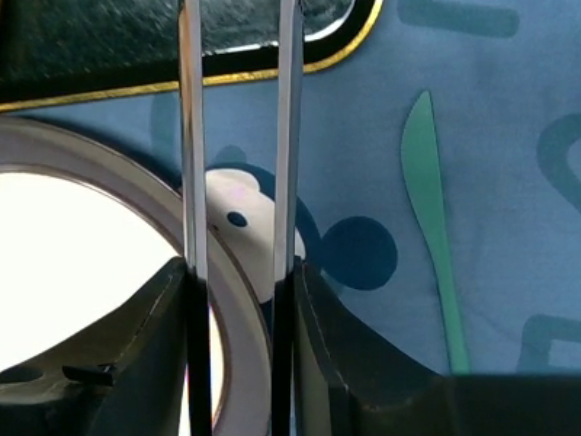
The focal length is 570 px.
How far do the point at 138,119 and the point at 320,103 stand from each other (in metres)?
0.07

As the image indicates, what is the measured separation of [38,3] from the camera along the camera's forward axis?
22.5 centimetres

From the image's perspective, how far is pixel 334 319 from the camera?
0.339ft

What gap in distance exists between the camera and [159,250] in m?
0.24

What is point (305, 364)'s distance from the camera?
0.312 ft

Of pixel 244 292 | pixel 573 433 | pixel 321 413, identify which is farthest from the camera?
pixel 244 292

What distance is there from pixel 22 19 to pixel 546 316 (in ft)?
0.83

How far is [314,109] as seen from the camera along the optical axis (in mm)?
225

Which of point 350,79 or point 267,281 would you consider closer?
point 350,79

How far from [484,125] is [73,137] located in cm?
15.7

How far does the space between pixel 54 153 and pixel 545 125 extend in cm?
19.0

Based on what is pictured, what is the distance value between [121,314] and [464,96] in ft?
0.53

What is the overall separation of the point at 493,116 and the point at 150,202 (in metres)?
0.14

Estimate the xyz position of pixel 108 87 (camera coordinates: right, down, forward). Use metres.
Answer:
(-0.074, -0.053, 0.227)

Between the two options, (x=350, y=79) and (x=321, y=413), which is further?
(x=350, y=79)

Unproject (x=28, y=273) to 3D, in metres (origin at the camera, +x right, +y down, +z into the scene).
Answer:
(-0.123, 0.026, 0.261)

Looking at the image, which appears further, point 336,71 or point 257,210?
point 257,210

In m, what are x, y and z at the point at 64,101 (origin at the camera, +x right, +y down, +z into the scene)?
(-0.091, -0.047, 0.224)

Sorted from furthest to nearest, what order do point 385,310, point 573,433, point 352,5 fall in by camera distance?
point 385,310 → point 352,5 → point 573,433

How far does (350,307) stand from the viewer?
0.26 m

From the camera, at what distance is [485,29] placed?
20.7 centimetres

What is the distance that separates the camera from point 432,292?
247 millimetres

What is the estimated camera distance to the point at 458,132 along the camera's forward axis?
221mm
